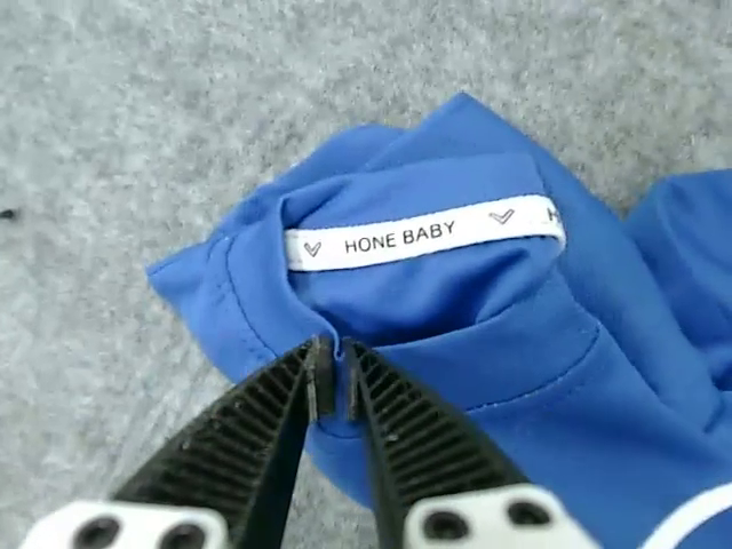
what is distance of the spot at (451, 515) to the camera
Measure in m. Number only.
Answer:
0.074
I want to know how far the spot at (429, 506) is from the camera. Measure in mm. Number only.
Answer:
75
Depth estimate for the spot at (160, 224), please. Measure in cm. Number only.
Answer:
15.3
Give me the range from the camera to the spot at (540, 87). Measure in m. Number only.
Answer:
0.155
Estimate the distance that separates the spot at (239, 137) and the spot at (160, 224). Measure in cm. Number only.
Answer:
3.4
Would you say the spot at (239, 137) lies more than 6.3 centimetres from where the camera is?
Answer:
yes
